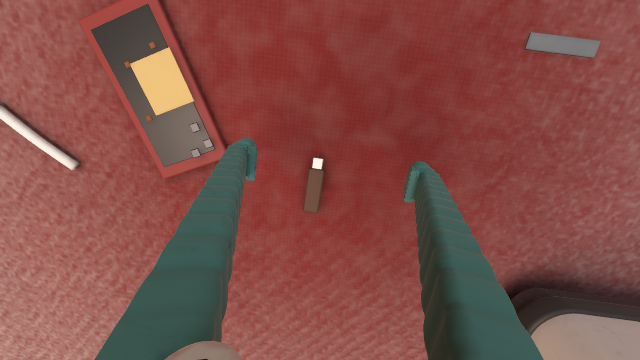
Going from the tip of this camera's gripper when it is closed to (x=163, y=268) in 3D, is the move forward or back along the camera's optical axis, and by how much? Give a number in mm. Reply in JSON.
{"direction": "back", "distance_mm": 228}

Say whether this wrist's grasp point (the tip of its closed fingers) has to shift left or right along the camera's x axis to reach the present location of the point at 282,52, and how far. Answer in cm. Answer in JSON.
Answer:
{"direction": "left", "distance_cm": 7.1}

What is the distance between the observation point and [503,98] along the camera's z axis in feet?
1.17

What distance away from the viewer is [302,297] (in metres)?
0.48

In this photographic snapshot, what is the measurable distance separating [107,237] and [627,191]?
94.7 centimetres

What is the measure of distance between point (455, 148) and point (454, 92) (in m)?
0.09

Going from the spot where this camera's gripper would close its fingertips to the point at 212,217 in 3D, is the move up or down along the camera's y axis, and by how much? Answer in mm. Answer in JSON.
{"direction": "down", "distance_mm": 34}

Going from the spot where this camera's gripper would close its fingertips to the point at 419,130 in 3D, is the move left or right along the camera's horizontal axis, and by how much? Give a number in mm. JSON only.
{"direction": "right", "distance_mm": 147}

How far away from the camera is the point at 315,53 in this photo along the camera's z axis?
350 millimetres

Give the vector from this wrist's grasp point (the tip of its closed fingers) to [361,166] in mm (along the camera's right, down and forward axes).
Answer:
(56, -7, 95)

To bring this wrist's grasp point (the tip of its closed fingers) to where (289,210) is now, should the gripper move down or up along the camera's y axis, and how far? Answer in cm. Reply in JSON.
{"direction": "down", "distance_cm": 7.2}

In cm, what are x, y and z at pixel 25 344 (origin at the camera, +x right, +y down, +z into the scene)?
(-70.9, 39.6, 55.9)

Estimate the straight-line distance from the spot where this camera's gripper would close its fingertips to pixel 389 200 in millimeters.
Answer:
165

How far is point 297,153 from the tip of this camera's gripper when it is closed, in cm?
11.1

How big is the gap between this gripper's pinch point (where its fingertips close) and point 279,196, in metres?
0.15

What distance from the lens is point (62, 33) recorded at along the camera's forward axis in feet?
1.17

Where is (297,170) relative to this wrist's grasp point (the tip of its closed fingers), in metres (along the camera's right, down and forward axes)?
(-0.054, 0.000, 0.102)

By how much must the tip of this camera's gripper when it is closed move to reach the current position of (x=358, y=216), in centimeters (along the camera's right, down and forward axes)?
(5.6, 8.3, 12.3)

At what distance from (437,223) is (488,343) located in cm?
7.9

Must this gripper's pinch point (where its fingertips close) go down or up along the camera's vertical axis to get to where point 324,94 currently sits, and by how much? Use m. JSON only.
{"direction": "up", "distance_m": 0.119}
